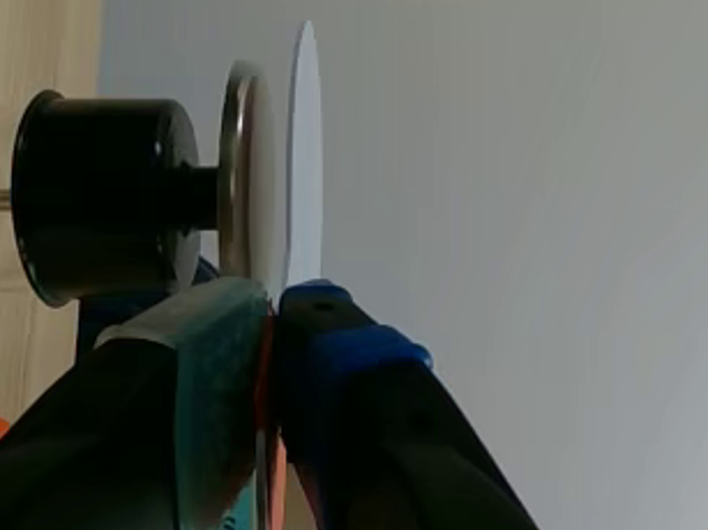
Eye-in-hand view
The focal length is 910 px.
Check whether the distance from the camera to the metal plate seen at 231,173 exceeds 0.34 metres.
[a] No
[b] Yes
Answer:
a
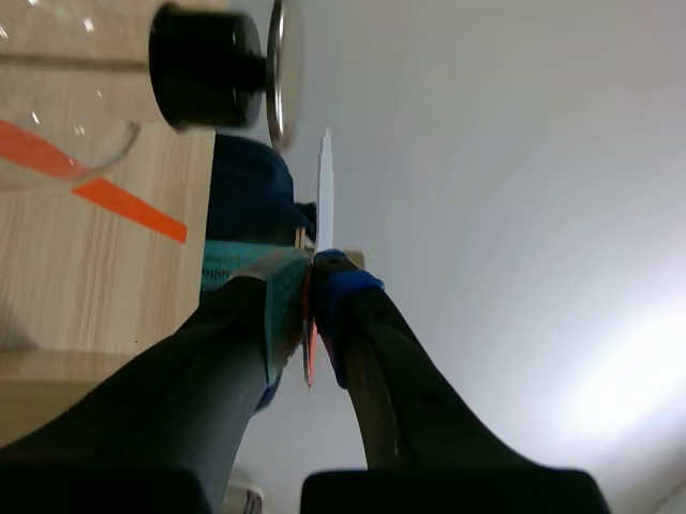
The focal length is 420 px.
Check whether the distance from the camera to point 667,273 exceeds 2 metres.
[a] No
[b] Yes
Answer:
a
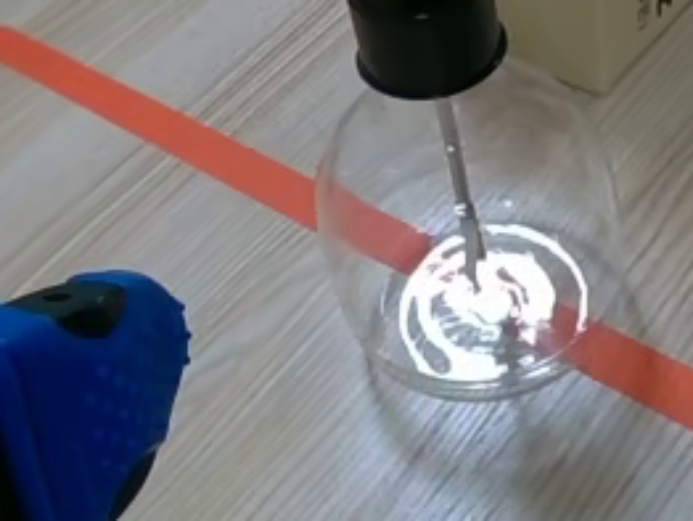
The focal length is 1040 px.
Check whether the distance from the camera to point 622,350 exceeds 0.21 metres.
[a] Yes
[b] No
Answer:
a
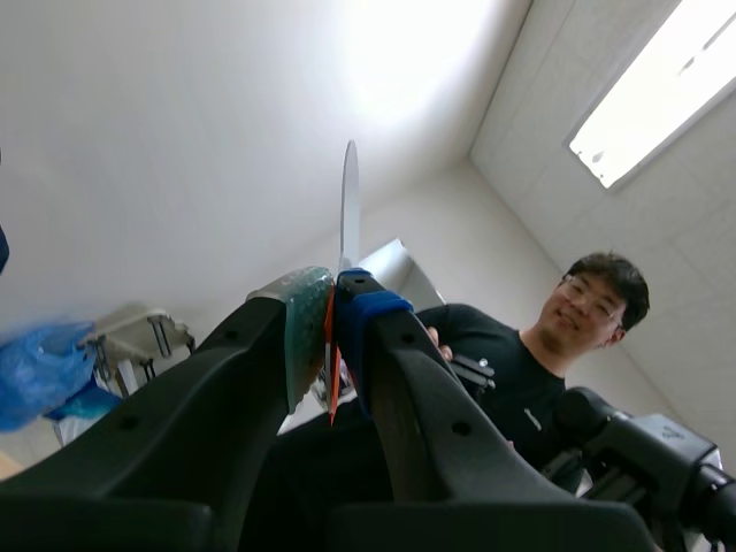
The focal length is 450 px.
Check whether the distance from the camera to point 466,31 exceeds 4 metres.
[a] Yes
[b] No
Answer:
b
